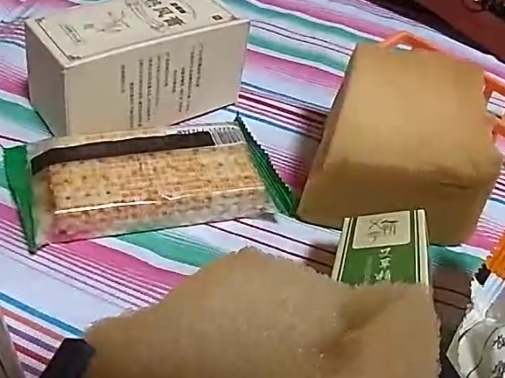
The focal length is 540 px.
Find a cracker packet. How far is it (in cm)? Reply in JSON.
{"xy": [82, 186], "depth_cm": 20.0}
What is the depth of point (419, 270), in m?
0.172
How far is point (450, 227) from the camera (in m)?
0.221
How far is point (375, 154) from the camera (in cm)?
20.6
